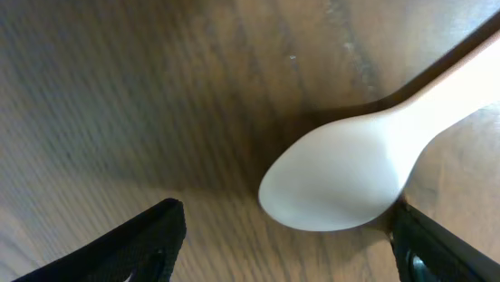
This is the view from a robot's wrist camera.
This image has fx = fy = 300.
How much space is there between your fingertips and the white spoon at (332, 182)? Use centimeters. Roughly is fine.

2 centimeters.

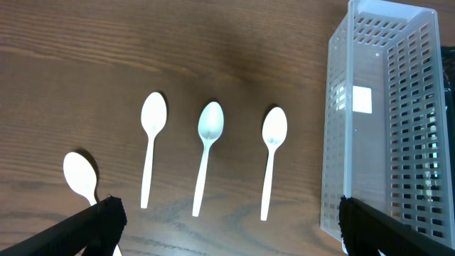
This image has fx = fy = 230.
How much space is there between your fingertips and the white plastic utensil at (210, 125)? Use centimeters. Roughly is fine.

25 centimeters.

